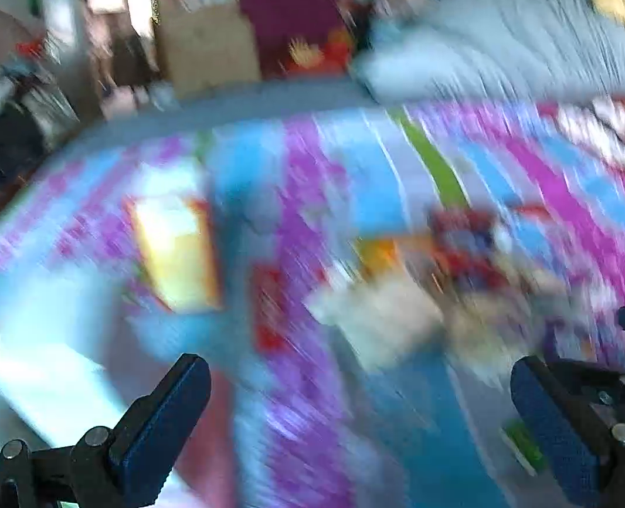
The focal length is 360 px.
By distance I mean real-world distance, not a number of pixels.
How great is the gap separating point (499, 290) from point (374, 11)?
5.463ft

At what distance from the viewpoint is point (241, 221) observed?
0.52 m

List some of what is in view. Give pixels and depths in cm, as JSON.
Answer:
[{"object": "grey folded duvet", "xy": [512, 41], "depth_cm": 75.2}, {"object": "colourful bedspread", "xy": [307, 158], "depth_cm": 66.7}, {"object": "yellow box", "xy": [178, 252], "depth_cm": 34.4}]

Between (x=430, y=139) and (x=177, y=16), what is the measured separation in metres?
1.43

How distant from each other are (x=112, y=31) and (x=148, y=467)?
471.9 centimetres

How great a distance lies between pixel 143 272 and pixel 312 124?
1.758 feet

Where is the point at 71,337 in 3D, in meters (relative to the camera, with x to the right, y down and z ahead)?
(-0.302, 0.099, 0.366)

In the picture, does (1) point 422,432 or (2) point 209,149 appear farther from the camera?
(2) point 209,149

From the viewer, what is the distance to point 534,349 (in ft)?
0.91

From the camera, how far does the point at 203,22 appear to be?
1.39 m

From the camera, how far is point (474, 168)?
0.59 m

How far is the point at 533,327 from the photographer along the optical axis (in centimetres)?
29.2

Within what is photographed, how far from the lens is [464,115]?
780 millimetres

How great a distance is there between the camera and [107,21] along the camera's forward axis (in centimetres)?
308.6

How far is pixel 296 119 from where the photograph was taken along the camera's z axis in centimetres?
85.1

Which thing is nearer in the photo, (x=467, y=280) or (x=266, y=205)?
(x=467, y=280)

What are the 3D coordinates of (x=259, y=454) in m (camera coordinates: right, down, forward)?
(-0.047, 0.157, 0.253)

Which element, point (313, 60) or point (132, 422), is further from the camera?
point (313, 60)
